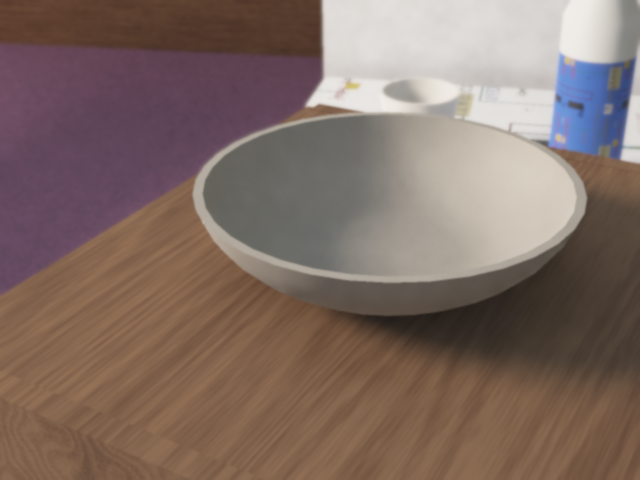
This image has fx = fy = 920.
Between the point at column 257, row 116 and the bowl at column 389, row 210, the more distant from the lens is the point at column 257, row 116.
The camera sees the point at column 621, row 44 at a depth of 88.9cm.
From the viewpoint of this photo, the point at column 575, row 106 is 92.7cm away.
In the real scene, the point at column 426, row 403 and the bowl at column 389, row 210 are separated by 10.2cm, point to point.
